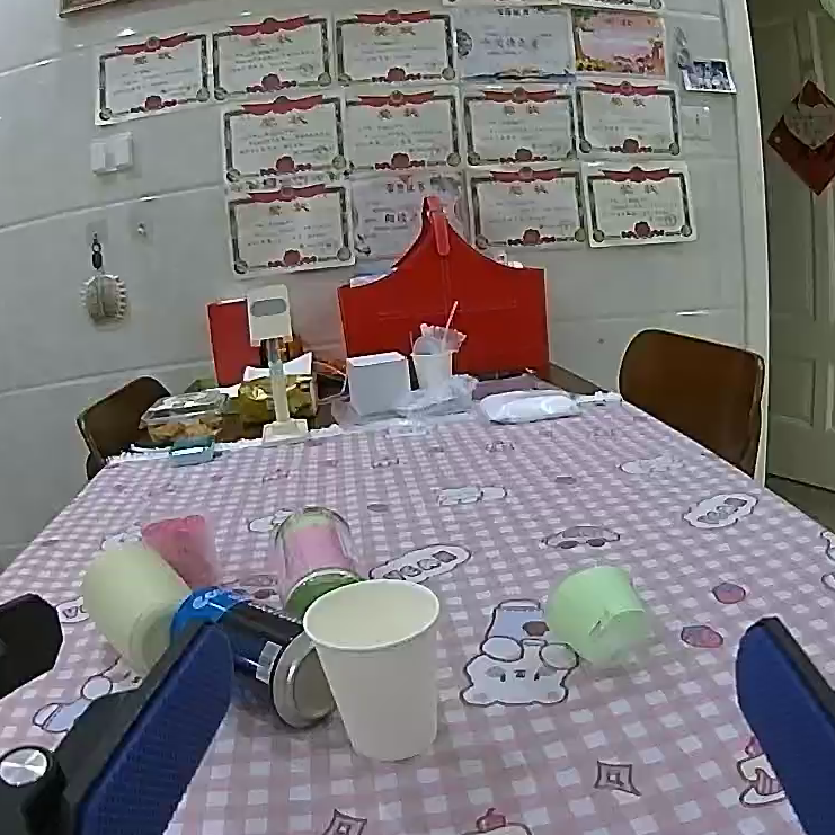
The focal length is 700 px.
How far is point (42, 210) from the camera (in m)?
1.318
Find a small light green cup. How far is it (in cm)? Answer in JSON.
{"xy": [594, 610], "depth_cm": 41.9}
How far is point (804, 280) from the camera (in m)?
2.380
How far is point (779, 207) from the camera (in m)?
2.382
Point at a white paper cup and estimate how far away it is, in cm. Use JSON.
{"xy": [369, 630], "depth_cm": 36.2}
